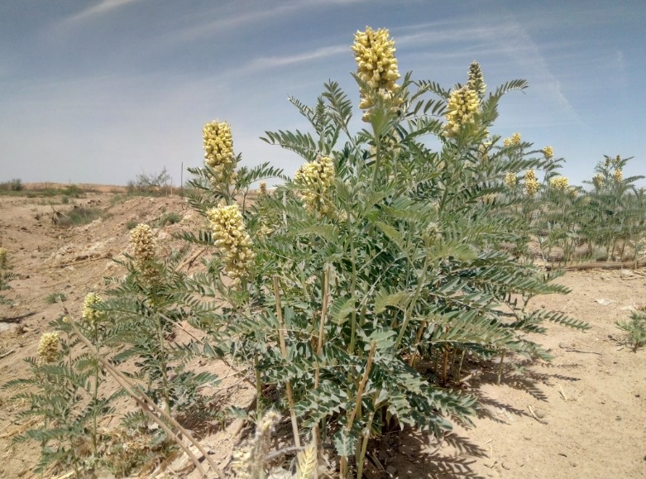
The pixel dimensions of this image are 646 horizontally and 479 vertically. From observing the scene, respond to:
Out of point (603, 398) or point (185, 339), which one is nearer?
point (603, 398)

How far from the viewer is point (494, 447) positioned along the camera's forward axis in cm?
247

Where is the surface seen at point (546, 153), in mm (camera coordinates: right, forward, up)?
(4995, 8961, 1925)

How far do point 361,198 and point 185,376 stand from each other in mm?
2280

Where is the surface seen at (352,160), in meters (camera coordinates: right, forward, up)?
(0.18, 2.41, 0.47)

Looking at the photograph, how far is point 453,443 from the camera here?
2.49 m

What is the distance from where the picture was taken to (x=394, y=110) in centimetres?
194

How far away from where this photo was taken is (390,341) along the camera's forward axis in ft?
6.15

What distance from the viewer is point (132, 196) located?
21.7 metres

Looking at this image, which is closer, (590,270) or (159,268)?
(159,268)

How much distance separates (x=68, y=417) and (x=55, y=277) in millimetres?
8897

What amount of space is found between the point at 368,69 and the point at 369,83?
0.27 ft

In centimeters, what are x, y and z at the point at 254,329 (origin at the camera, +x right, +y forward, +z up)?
(-32, 189, -43)

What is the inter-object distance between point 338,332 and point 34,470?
3433 mm

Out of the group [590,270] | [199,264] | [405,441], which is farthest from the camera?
[199,264]

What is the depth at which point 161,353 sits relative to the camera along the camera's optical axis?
2965mm

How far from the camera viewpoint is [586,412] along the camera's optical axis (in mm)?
2785

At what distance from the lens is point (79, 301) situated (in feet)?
29.3

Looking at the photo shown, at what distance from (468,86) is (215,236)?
210 cm

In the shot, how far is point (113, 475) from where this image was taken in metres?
3.39

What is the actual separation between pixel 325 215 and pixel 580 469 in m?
2.04

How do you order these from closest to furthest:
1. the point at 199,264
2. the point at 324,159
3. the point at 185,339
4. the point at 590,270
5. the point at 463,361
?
1. the point at 324,159
2. the point at 463,361
3. the point at 185,339
4. the point at 590,270
5. the point at 199,264
